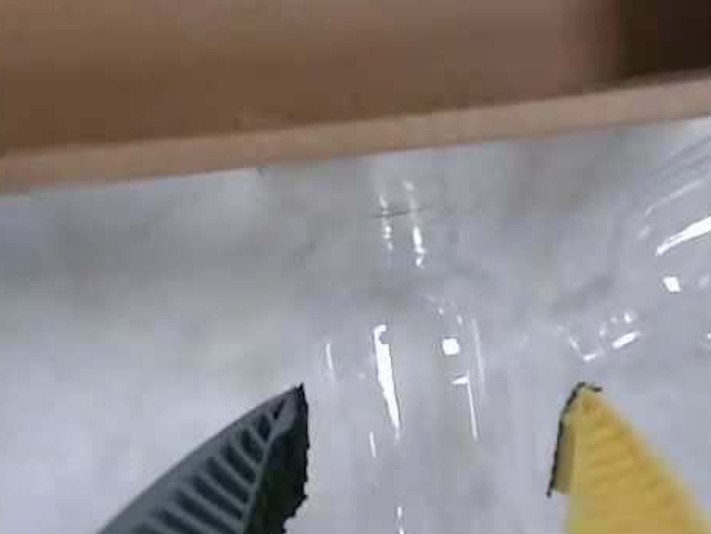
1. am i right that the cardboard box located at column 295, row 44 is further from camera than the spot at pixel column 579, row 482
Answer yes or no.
yes
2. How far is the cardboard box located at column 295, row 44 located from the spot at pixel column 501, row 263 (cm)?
about 6.3 cm
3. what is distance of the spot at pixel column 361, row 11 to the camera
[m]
about 0.144 m
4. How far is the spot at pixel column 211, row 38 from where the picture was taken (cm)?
about 14.3 cm
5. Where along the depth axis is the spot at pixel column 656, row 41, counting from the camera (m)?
about 0.147 m
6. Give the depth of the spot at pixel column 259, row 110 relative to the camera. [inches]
about 5.7 in
